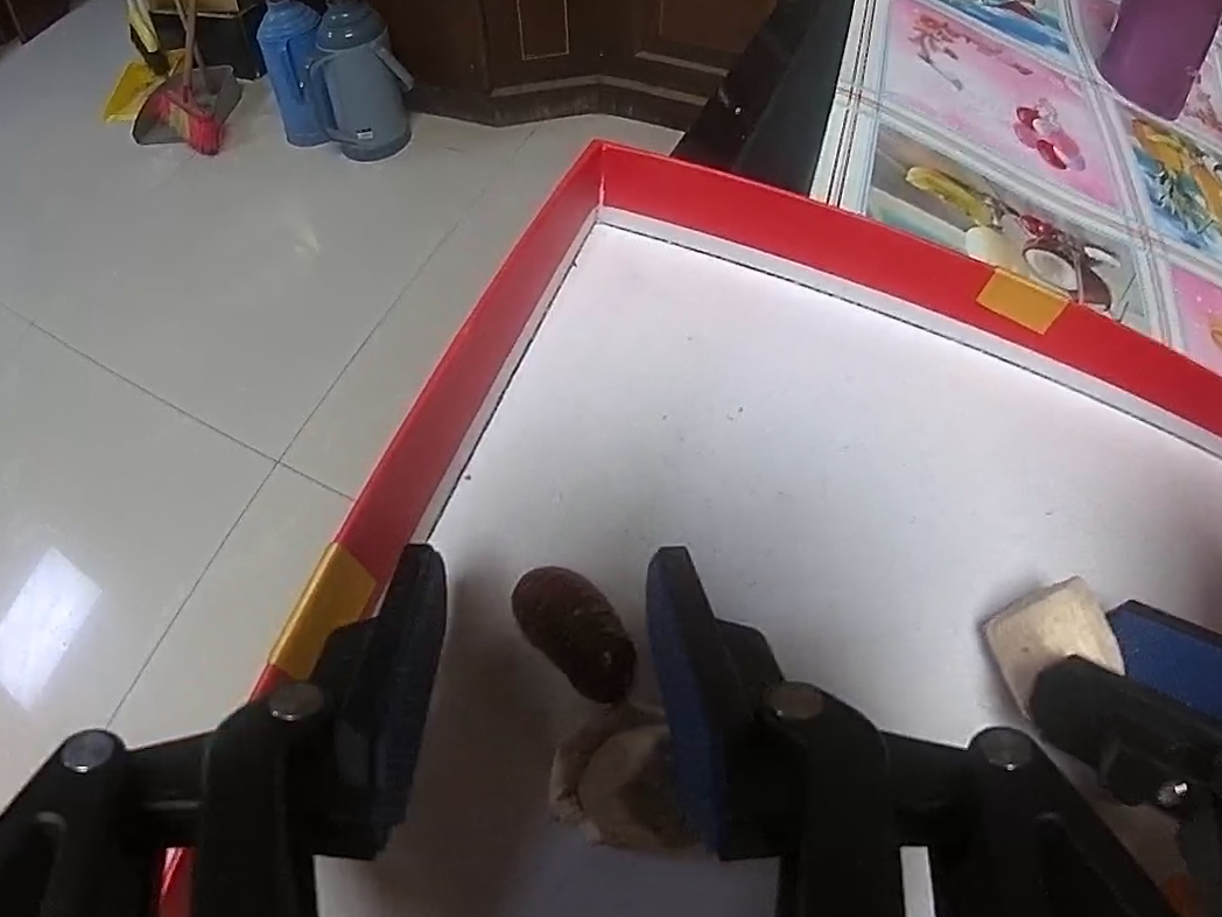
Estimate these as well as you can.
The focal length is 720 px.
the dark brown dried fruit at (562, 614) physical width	16 mm
